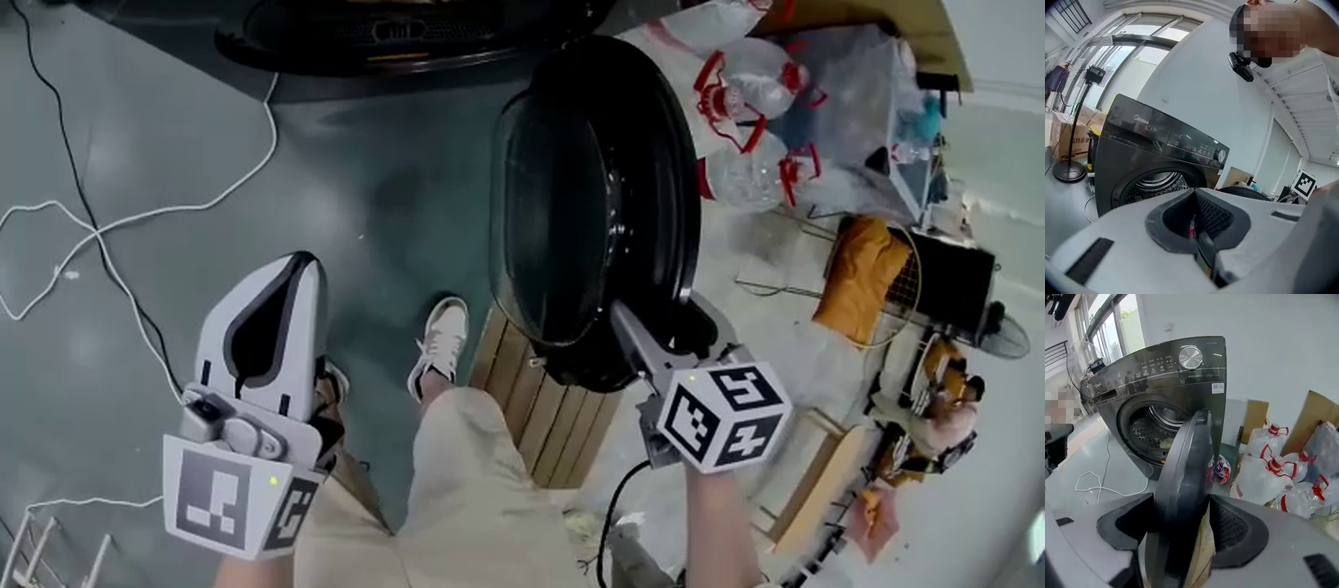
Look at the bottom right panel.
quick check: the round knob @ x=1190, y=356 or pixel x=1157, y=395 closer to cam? round knob @ x=1190, y=356
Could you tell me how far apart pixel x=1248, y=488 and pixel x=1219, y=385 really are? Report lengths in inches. 21.2
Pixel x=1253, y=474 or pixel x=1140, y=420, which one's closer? pixel x=1253, y=474
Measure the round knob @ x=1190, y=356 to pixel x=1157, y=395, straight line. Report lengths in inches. 6.6
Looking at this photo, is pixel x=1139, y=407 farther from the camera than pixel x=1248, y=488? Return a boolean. false
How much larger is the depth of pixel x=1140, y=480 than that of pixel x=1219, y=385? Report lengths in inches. 19.4
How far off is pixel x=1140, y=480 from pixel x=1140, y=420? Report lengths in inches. 21.3
